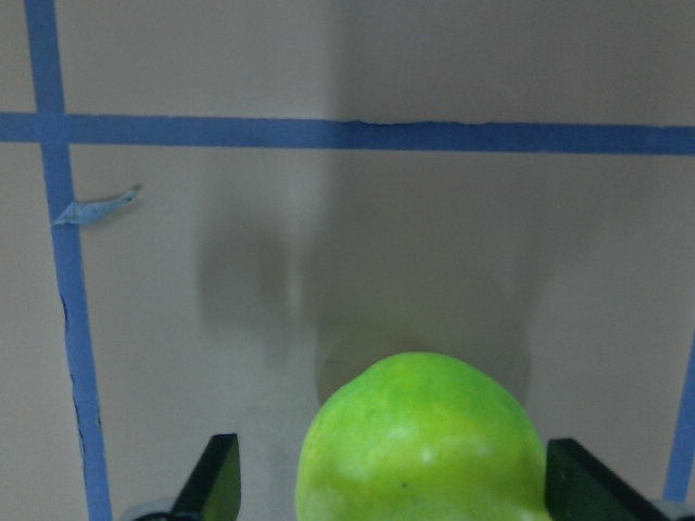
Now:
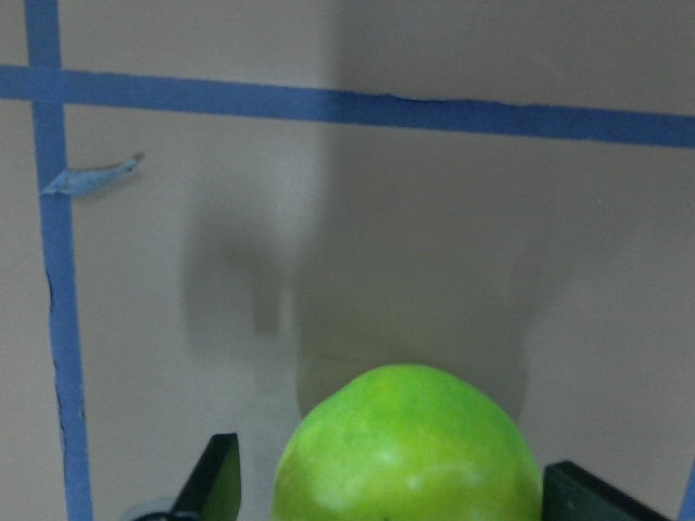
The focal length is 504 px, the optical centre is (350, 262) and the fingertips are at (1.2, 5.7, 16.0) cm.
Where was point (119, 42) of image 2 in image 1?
[117, 87]
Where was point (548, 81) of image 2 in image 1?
[503, 101]
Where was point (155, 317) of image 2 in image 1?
[165, 329]
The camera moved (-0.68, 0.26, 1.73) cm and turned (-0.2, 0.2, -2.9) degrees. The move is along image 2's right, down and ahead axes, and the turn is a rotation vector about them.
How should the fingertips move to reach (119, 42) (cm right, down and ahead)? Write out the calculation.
Same point in image 1: (117, 87)
Lens distortion: small
Without the rotation = (117, 87) rotated by (0.2, -0.2, 2.9) degrees = (124, 73)
Disparity in y = 73 - 42 = 31 px
Pixels from centre = 73 - 262 = -189 px
Depth = (focal length * move down - pixels from centre * move ahead) / disparity = (504 * 0.26 - (-189) * 1.73) / 31 = (131.04 - (-326.97)) / 31 = 458.01 / 31 = 14.8 cm
Right of the camera = (x - centre x) * depth / focal length = (119 - 350) * 14.8 / 504 = -6.8 cm
Down from the camera = (y - centre y) * depth / focal length = (42 - 262) * 14.8 / 504 = -6.5 cm
Offset = (right, down, depth) - fingertips = (-6.8, -6.5, 14.8) - (1.2, 5.7, 16.0) = (-8.0, -12.2, -1.2) cm
Is that point where the fingertips would close? no
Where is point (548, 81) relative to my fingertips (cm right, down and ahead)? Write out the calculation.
Same point in image 1: (503, 101)
Lens distortion: small
Without the rotation = (503, 101) rotated by (0.2, -0.2, 2.9) degrees = (509, 107)
Disparity in x = 509 - 548 = -39 px
Pixels from centre = 509 - 350 = 159 px
Depth = (focal length * move right - pixels from centre * move ahead) / disparity = (504 * (-0.68) - 159 * 1.73) / (-39) = (-342.72 - 275.07) / (-39) = -617.79 / (-39) = 15.8 cm
Right of the camera = (x - centre x) * depth / focal length = (548 - 350) * 15.8 / 504 = 6.2 cm
Down from the camera = (y - centre y) * depth / focal length = (81 - 262) * 15.8 / 504 = -5.7 cm
Offset = (right, down, depth) - fingertips = (6.2, -5.7, 15.8) - (1.2, 5.7, 16.0) = (5.0, -11.4, -0.2) cm
Is that point where the fingertips would close? no
